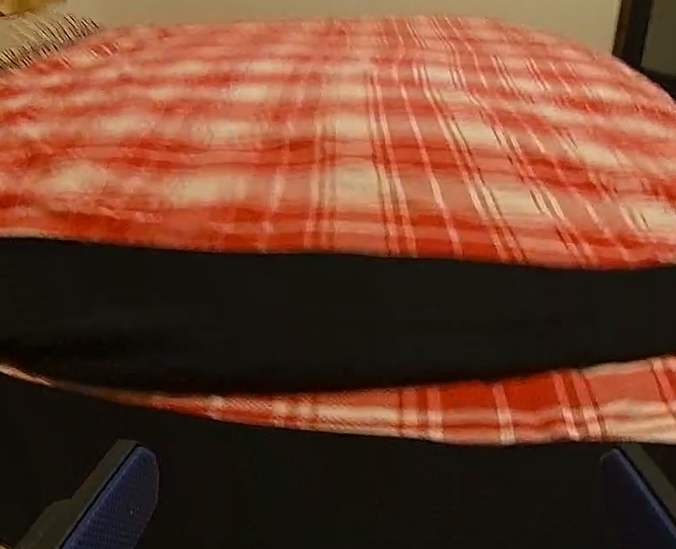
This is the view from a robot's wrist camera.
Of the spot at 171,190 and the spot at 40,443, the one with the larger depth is the spot at 171,190.
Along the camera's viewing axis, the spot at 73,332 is 327 millimetres out.
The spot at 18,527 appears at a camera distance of 217 millimetres.
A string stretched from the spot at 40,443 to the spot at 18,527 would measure 54 millimetres.
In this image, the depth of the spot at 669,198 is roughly 528 millimetres.
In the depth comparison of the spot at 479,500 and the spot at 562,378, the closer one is the spot at 479,500.
